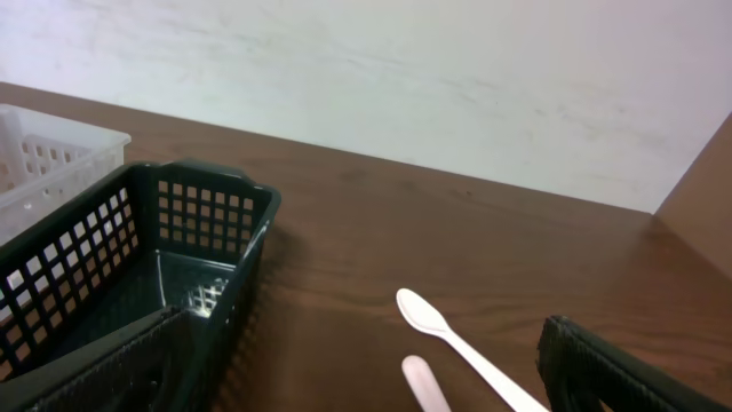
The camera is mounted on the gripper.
Question: To reach the basket @ column 145, row 250 from the image centre, should the gripper move towards or away from the image's left edge?
Answer: Towards

Question: Which way should the white container @ column 60, row 152 slide to reach the farther side edge of the photo, left or right?
Answer: Right

